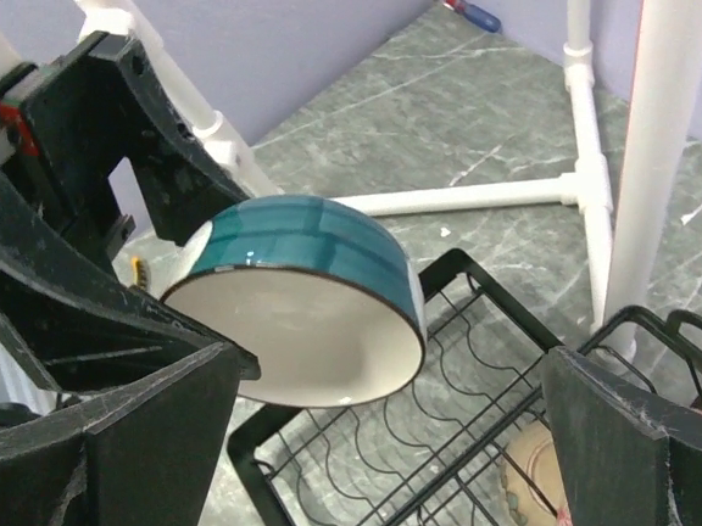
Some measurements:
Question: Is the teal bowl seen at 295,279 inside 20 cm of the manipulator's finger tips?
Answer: Yes

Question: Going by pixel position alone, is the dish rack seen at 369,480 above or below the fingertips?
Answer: Below

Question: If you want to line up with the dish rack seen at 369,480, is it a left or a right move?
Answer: left

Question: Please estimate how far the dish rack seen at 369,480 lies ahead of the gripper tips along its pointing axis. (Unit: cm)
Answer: 10.1

